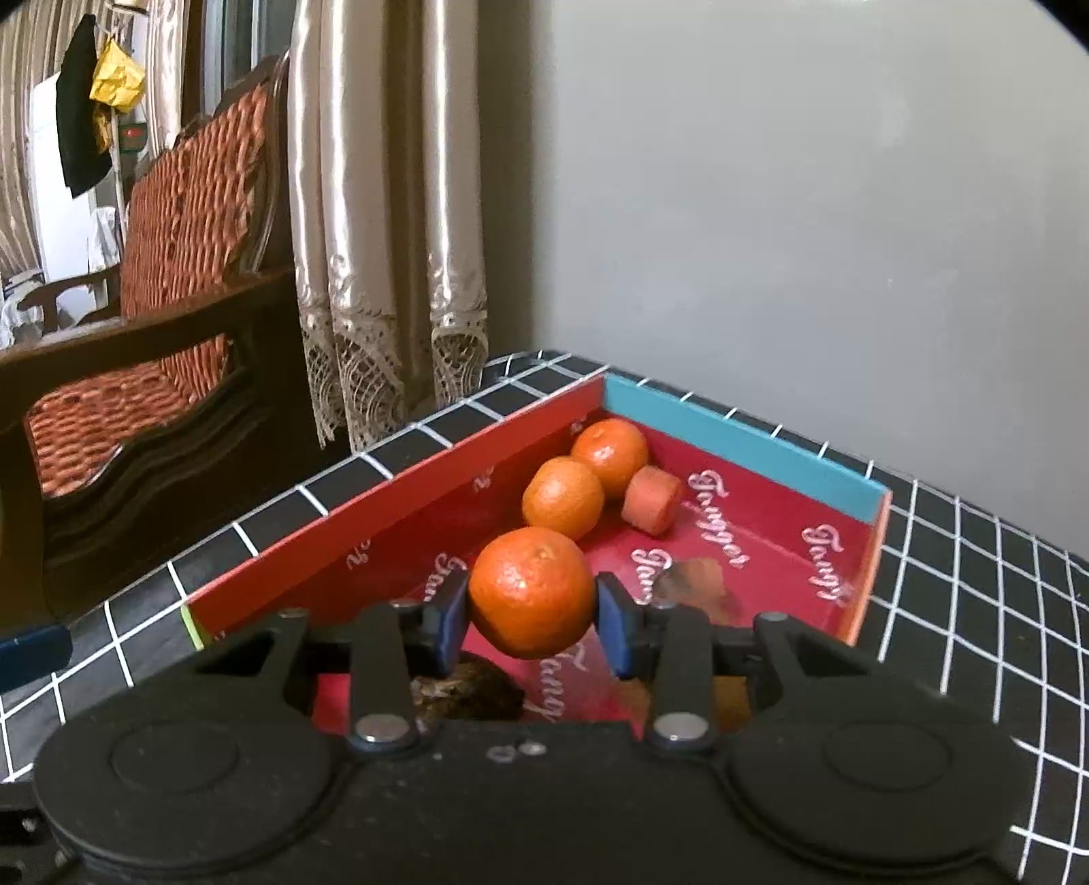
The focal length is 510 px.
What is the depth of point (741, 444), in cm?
23.8
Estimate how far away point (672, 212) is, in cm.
38.2
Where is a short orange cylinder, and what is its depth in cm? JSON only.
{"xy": [651, 499], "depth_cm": 23.6}
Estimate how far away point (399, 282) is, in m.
0.475
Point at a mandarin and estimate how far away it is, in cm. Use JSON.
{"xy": [531, 591], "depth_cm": 11.3}
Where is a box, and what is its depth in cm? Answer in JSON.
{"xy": [741, 443], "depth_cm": 23.8}
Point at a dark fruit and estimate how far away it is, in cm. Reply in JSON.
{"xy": [469, 688], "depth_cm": 14.6}
